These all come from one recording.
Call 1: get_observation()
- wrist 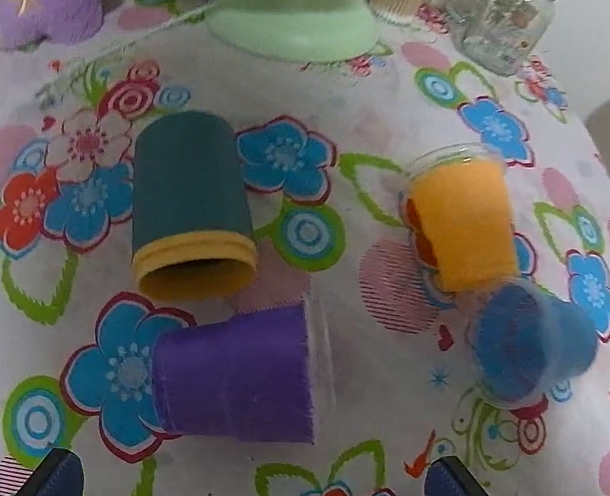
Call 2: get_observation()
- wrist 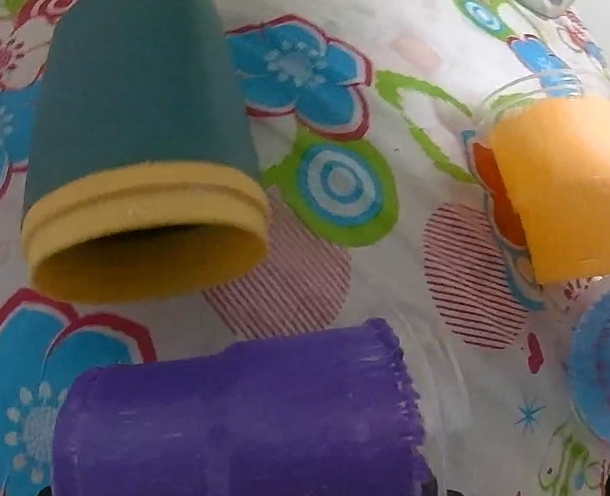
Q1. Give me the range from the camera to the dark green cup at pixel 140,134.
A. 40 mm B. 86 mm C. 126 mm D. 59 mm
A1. B

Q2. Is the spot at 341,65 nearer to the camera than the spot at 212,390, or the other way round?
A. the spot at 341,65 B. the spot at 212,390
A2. B

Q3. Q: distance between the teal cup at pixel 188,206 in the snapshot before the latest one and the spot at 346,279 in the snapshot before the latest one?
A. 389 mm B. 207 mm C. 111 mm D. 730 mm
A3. C

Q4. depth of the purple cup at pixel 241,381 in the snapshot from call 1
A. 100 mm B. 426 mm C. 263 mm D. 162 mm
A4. D

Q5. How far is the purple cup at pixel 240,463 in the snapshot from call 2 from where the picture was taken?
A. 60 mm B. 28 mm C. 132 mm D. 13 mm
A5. A

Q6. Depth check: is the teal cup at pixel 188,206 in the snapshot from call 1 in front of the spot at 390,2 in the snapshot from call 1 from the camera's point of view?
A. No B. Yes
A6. B

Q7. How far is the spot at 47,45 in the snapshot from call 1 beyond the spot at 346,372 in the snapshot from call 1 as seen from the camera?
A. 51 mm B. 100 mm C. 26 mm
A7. B

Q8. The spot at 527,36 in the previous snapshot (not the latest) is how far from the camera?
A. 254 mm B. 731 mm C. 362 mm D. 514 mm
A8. C

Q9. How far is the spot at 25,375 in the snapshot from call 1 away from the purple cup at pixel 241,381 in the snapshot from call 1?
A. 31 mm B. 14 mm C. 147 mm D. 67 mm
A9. C

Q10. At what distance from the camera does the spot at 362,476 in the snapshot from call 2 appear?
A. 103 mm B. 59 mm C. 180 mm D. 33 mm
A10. B

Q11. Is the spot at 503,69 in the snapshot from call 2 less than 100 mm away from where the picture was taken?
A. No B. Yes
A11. A

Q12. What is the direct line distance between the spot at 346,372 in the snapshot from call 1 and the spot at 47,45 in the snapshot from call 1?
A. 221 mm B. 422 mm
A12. B

